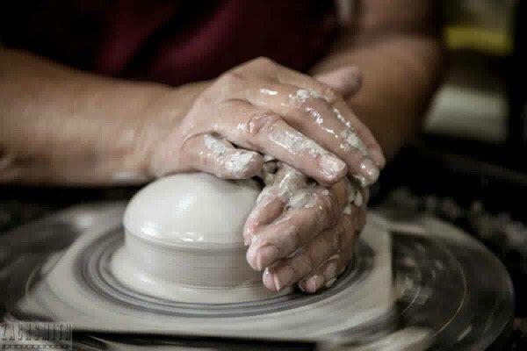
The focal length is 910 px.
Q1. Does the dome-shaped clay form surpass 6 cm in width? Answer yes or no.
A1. Yes

